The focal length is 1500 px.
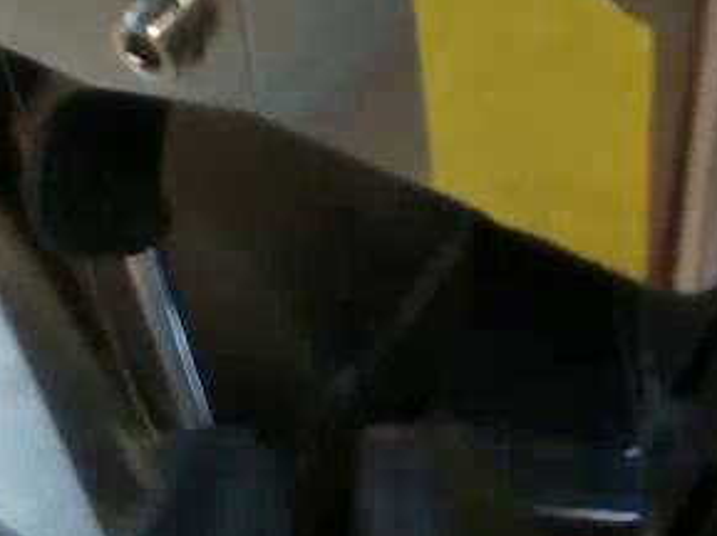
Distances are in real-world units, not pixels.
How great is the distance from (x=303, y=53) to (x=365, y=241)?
7.44 inches

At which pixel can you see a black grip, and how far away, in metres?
(95, 172), 0.235 metres

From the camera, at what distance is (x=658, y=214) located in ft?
0.485

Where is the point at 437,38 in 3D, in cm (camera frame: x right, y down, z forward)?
(0.8, -2.3, 14.9)

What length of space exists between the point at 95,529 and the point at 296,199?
0.221 m

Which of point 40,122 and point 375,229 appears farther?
point 375,229

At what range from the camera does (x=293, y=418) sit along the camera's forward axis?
13.85 inches

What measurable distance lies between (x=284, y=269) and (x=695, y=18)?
19.9 centimetres

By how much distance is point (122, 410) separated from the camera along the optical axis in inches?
11.76

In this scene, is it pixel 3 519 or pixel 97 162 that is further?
pixel 3 519

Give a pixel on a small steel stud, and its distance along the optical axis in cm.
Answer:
(164, 21), 17.2 cm

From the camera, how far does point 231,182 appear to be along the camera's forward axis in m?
0.292

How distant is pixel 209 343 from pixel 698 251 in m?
0.170

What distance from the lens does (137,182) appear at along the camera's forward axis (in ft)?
0.799

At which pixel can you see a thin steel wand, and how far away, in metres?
[164, 333], 0.278 metres

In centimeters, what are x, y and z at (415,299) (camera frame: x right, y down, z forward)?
(1.4, 0.8, 38.0)

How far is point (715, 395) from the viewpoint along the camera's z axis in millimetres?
349

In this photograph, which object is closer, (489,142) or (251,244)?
(489,142)

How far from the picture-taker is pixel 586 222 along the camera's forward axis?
0.154 m

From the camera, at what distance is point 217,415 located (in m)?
0.319
